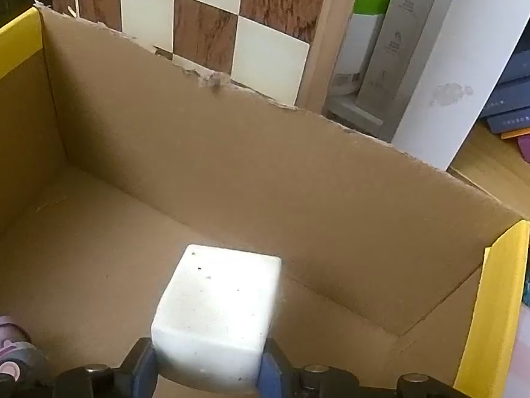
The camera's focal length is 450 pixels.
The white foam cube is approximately 3.5 cm in width.
